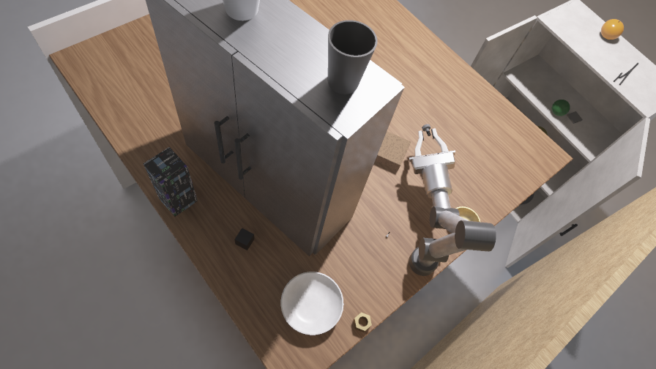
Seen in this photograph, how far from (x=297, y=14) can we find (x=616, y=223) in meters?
1.039

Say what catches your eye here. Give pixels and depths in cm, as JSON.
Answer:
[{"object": "cup", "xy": [347, 65], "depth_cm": 69.9}, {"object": "box", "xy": [392, 151], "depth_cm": 135.6}, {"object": "block", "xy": [244, 239], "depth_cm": 117.5}, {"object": "bowl", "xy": [312, 303], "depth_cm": 115.0}]

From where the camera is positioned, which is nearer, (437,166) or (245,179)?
(245,179)

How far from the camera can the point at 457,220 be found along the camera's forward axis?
1005 millimetres

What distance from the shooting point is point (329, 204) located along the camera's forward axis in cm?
94.6

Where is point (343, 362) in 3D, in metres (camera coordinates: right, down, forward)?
(0.063, 0.741, 1.937)

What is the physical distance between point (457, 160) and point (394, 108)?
0.634 m

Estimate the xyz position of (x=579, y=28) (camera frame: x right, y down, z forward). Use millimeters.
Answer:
(933, -580, 1721)

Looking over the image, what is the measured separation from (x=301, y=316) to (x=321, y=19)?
102.3cm

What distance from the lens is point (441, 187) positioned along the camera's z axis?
3.939ft

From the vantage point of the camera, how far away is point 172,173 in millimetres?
1070

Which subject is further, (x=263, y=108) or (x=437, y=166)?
(x=437, y=166)

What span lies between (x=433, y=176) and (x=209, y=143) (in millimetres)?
584

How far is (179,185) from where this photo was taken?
3.669ft

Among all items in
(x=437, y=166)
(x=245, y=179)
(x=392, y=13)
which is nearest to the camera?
(x=245, y=179)

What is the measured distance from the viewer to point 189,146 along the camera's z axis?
130.5 cm

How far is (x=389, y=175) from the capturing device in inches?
53.33

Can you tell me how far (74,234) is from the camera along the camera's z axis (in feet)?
6.747
